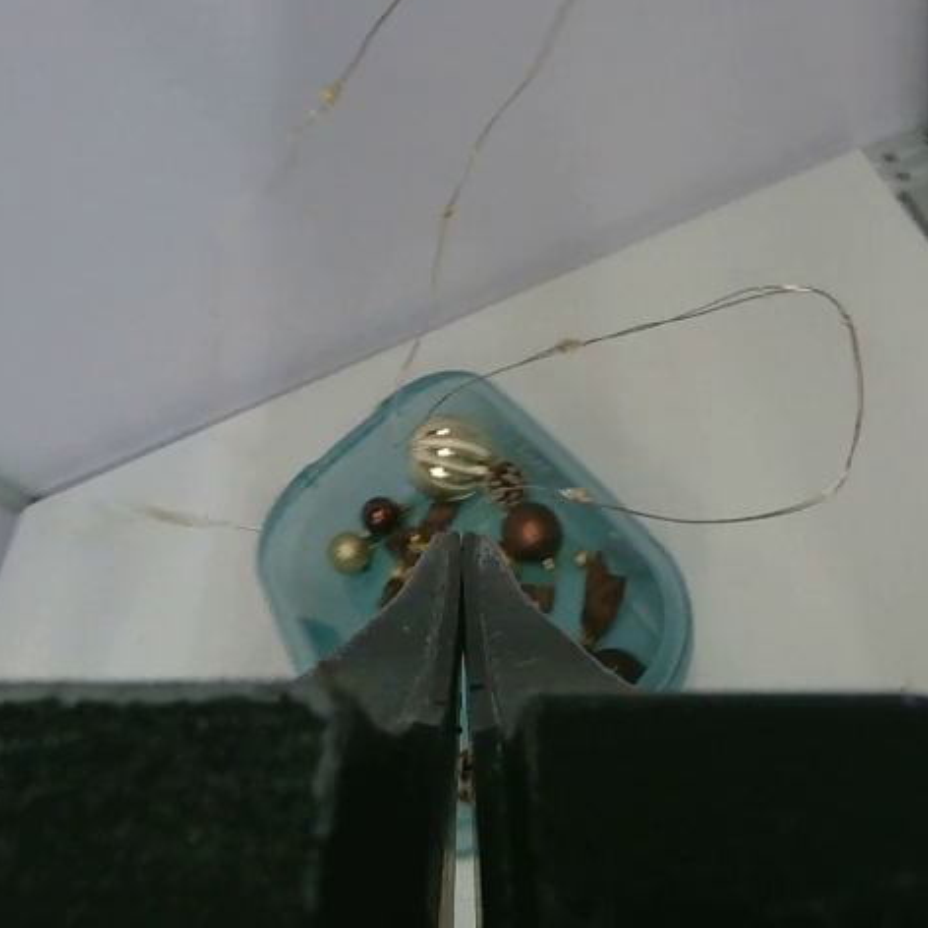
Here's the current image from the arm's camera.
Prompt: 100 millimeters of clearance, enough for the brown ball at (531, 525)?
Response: Yep.

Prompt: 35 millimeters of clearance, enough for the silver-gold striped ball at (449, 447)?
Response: Nope.

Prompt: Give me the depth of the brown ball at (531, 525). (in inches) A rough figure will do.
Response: ~23 inches.

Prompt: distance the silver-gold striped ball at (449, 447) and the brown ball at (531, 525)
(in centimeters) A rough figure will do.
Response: ~10 centimeters.

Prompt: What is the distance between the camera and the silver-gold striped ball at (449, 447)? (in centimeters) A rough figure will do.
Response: ~64 centimeters.

